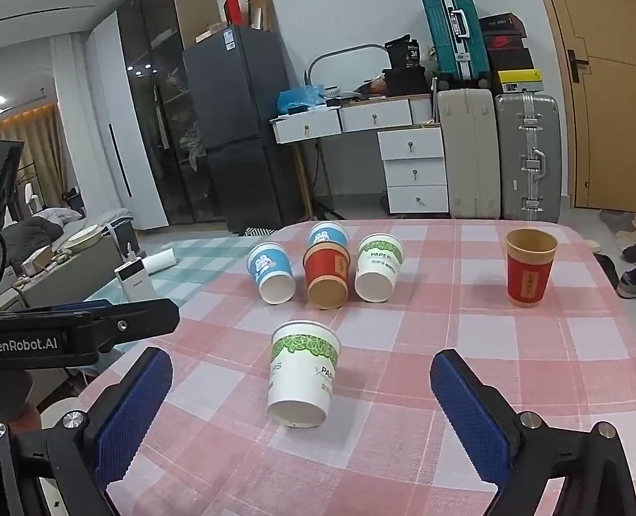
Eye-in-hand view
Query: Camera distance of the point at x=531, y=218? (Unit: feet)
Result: 4.7
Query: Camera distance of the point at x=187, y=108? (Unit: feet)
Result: 7.1
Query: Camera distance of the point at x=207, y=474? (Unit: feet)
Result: 0.7
